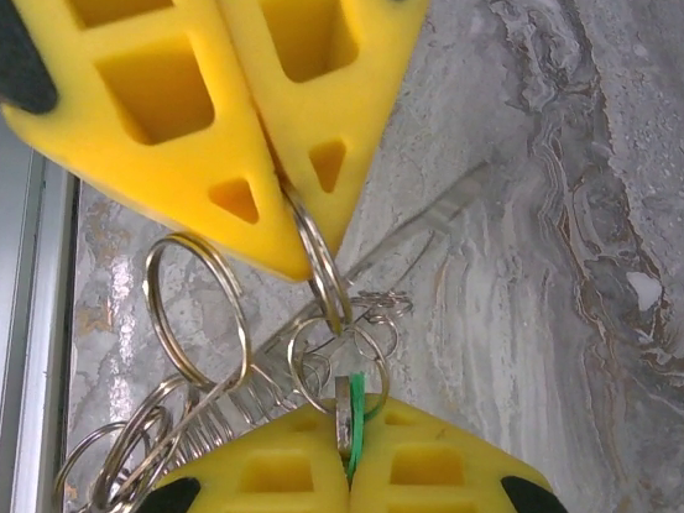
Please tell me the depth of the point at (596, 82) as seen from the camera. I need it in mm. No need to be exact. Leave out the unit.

312

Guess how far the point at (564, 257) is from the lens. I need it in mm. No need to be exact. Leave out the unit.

261

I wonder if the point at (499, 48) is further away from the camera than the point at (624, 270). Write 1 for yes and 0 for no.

1

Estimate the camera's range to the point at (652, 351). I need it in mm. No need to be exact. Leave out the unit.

245

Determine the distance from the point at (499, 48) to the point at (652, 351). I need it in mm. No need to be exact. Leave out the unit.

208

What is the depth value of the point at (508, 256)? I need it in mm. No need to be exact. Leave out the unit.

259

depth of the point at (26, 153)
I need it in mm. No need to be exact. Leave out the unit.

261

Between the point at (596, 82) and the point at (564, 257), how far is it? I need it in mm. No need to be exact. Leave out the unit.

135

